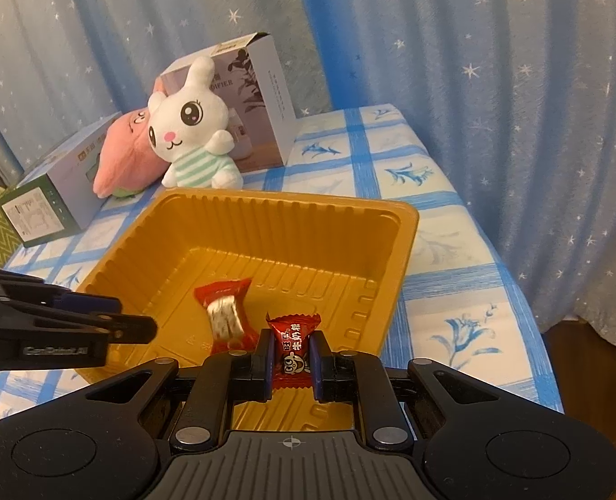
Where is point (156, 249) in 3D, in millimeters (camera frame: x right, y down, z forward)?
(-160, -2, 333)

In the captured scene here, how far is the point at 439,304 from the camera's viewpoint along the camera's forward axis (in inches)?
10.00

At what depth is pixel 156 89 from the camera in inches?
16.58

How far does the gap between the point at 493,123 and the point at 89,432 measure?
665 millimetres

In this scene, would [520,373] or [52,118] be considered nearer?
[520,373]

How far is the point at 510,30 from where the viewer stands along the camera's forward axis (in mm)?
379

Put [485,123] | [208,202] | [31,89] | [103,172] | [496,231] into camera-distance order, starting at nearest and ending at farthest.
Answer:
1. [208,202]
2. [103,172]
3. [485,123]
4. [496,231]
5. [31,89]

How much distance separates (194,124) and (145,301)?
20.6 cm

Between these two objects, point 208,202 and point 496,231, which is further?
point 496,231

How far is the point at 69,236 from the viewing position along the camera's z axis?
1.612ft

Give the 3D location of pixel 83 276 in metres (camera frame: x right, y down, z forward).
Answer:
(-0.311, 0.035, 0.393)

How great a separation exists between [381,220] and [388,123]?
0.329 m

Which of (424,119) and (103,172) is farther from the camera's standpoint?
(424,119)

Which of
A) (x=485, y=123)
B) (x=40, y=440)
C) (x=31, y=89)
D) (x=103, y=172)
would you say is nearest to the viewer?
(x=40, y=440)

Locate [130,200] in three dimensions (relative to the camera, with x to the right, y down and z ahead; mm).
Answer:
(-305, -87, 522)

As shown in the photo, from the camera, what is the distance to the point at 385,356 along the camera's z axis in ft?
0.770

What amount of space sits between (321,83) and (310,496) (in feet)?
2.106

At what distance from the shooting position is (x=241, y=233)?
0.326 metres

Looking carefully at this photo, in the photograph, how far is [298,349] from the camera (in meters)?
0.126

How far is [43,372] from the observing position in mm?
283

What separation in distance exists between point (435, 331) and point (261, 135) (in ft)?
1.100

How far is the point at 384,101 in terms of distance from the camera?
585mm

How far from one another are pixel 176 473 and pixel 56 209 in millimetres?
586
